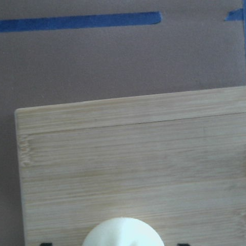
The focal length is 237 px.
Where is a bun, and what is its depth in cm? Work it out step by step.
Pixel: (123, 233)
Opposite edges: (90, 231), (156, 231)
Apparent span = 156 - 90 = 66 px
True span: about 4.3 cm
Distance = focal length * true span / apparent span = 237 * 4.3 / 66 = 15.4 cm
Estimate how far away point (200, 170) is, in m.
0.170
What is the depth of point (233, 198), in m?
0.170
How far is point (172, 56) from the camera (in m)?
0.190
